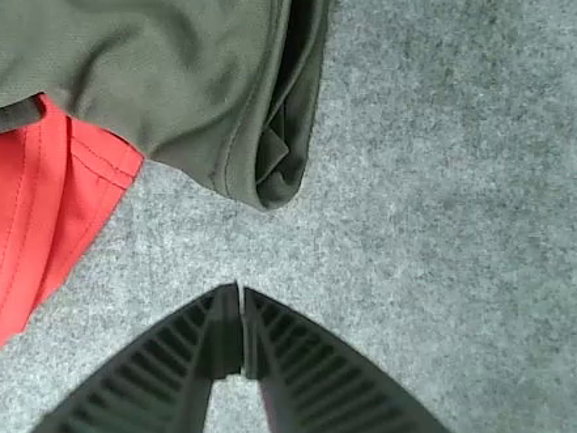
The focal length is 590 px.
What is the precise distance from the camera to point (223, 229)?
0.250 meters

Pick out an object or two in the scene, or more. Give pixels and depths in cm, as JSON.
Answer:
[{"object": "dark olive shirt", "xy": [121, 15], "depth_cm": 21.4}]

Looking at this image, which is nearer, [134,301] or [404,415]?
[404,415]

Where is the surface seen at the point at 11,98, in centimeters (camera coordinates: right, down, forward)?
(-10.2, -4.3, 21.4)

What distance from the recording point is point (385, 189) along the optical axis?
247 millimetres

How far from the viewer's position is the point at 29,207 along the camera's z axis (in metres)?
0.227

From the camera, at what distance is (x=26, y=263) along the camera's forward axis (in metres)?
0.223

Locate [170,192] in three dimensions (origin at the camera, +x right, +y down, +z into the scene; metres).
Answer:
(-0.050, -0.010, 0.247)

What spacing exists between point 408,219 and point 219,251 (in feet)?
0.267

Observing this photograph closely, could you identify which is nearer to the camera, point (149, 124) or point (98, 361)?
point (149, 124)

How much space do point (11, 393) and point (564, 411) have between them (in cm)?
24.3

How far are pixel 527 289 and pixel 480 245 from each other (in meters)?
0.028

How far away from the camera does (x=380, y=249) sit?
0.251 m

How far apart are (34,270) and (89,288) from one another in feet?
0.112

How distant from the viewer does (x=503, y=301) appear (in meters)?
0.255

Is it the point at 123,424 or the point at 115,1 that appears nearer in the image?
the point at 123,424

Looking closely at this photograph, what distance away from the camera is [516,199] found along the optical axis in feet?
0.811

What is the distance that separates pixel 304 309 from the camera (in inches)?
10.06
